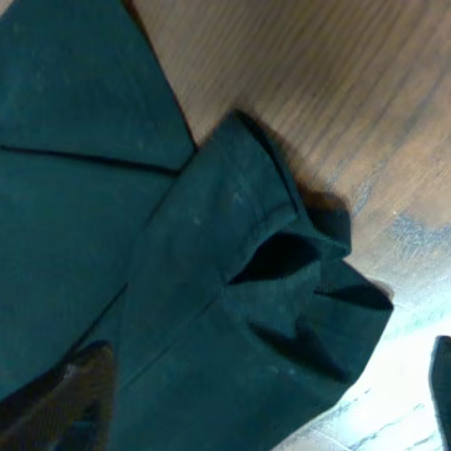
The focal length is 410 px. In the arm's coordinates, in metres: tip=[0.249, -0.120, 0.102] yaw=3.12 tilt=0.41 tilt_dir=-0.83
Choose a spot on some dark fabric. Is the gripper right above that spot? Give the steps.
Dark fabric: pixel (70, 233)
Going straight down, the gripper lands at: (335, 263)
Gap right in the image ≈ -0.163 m
Gap up in the image ≈ 0.006 m
Image right, in the arm's axes = (cos(yaw), sin(yaw)) = (cos(3.12), sin(3.12)) = (-1.000, 0.022)
Image up, in the arm's axes = (-sin(yaw), cos(yaw)) = (-0.022, -1.000)
Move = gap right × image right + gap up × image up = -0.163 × (-1.000, 0.022) + 0.006 × (-0.022, -1.000) = (0.163, -0.010) m
New position = tip + move = (0.249, -0.120) + (0.163, -0.010) = (0.412, -0.130) m
Distance to move = √(0.163² + (-0.010)²) = 0.163 m
Lined up (within 0.02 m)? 0.163 ≥ 0.02, so no
